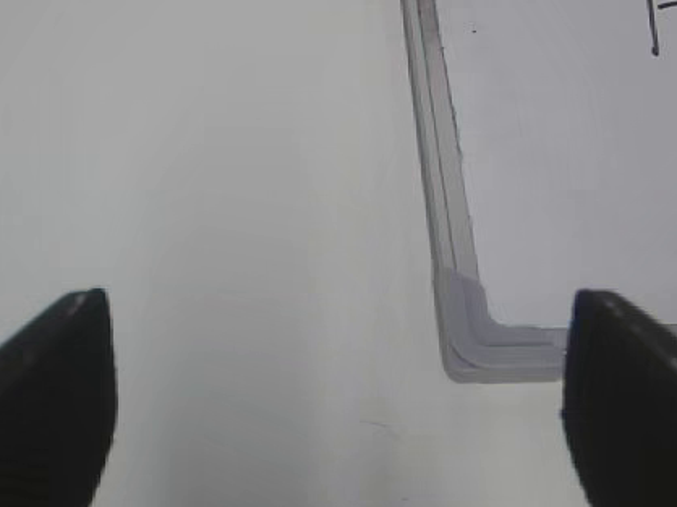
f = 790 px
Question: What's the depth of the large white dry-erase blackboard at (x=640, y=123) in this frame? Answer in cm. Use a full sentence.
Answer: The large white dry-erase blackboard appears at a camera distance of 41.7 centimetres.

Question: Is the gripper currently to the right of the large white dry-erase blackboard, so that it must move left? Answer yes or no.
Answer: No

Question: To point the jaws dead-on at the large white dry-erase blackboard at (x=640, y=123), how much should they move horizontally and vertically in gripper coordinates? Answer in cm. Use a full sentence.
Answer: To center the large white dry-erase blackboard at (x=640, y=123) on the tool axis, the gripper moves 16.9 centimetres right and 6.7 centimetres down.

